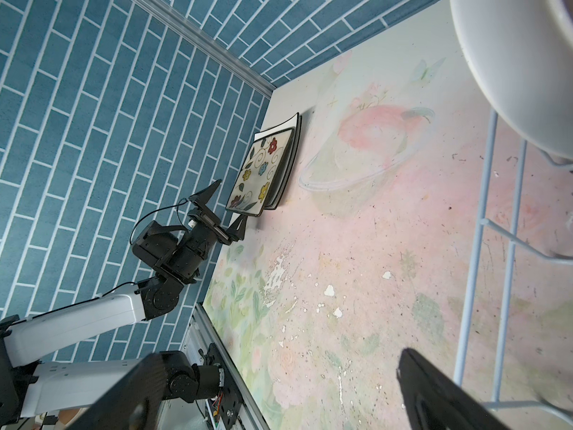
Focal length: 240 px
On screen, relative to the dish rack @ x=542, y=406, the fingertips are higher.
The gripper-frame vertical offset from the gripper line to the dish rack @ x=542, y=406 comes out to 12.1 centimetres down.
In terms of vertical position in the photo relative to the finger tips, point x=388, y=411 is further down.
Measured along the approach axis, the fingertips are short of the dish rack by 5.0 centimetres.
